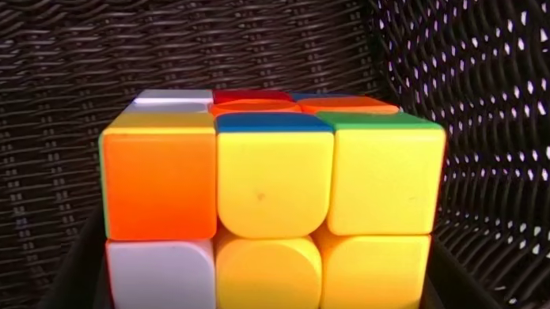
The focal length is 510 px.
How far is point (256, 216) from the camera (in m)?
0.095
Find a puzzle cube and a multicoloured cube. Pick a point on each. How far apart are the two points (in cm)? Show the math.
Puzzle cube: at (274, 146), depth ≈ 9.0 cm
Multicoloured cube: at (271, 186), depth ≈ 9.3 cm
Offset across the image ≈ 0.7 cm
Depth offset = 9.3 - 9.0 = 0.3 cm
Total distance = √(offset across the image² + depth offset²) = √(0.7² + 0.3²) = 0.8 cm
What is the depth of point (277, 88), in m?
0.250
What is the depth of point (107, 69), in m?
0.249
